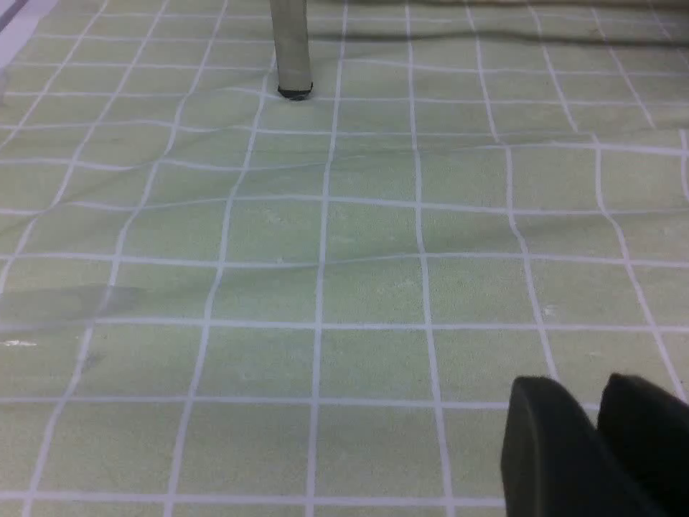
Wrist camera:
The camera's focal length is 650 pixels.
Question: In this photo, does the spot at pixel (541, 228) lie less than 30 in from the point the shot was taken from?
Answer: yes

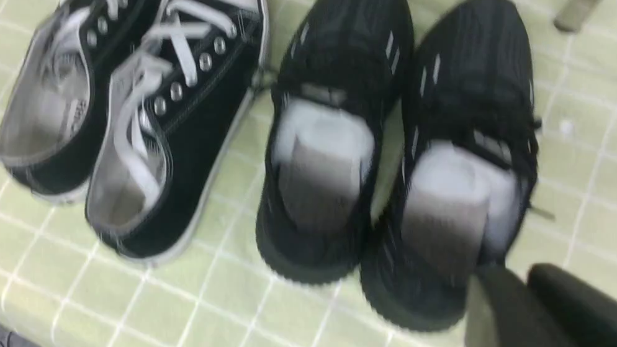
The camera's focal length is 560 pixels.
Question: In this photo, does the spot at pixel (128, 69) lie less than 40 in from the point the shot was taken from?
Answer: yes

